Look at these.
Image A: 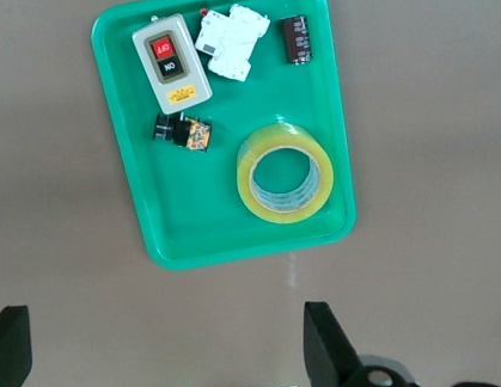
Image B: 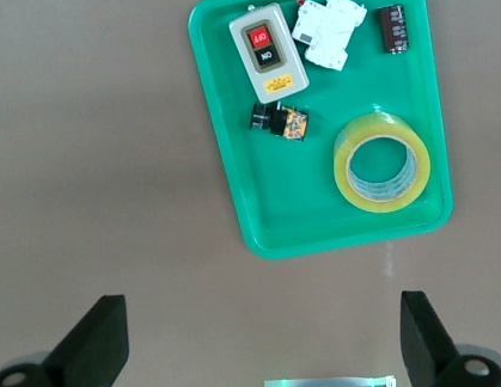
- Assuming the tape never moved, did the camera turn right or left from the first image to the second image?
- Left
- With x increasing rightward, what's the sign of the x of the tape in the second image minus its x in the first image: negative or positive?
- Positive
